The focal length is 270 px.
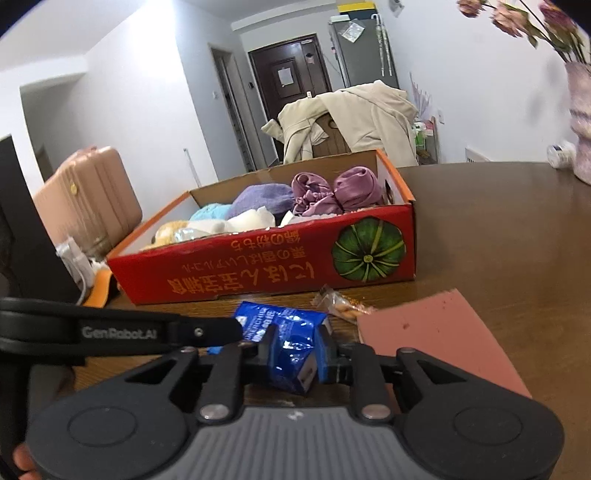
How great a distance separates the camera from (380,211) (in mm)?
188

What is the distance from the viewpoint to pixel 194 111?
223.7 cm

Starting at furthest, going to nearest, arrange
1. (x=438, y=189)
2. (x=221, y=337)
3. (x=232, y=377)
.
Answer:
(x=438, y=189)
(x=221, y=337)
(x=232, y=377)

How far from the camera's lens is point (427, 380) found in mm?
66

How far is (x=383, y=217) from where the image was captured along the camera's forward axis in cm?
18.8

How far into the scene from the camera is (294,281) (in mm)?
234

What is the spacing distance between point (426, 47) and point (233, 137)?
251.7cm

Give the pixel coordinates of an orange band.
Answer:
(99, 288)

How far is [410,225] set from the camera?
0.189 m

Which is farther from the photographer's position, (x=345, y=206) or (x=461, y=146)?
(x=461, y=146)

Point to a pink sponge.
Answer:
[436, 333]

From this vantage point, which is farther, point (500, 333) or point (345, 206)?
point (345, 206)

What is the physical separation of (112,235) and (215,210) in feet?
0.940

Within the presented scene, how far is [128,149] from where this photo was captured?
2511 mm

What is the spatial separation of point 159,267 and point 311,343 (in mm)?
187

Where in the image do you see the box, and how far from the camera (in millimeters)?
(258, 268), 232 millimeters

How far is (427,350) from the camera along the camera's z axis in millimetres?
125

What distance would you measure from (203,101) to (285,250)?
115.86 inches

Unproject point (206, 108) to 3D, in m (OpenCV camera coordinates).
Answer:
(-0.967, -1.679, 2.454)

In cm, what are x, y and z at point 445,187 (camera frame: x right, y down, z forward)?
(22.6, -12.3, 36.6)
